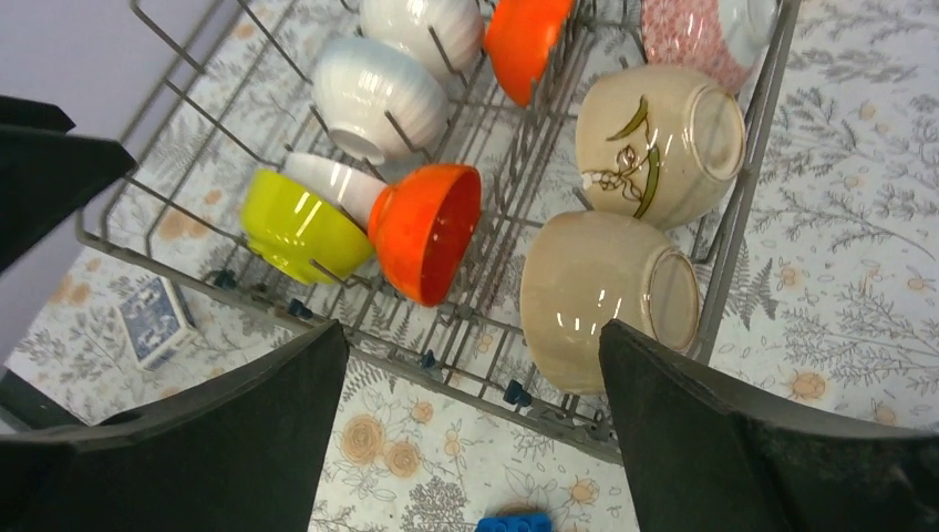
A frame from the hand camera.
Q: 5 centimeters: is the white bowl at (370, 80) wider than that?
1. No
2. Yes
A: 2
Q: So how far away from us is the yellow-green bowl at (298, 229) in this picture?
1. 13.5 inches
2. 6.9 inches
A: 1
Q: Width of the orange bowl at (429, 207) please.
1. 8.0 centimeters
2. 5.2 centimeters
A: 1
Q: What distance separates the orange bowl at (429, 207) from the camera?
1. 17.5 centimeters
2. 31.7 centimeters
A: 2
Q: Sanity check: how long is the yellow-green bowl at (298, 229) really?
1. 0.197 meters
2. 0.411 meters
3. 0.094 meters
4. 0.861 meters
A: 3
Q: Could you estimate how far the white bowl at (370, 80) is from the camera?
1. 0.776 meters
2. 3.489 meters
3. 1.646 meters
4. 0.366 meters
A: 4
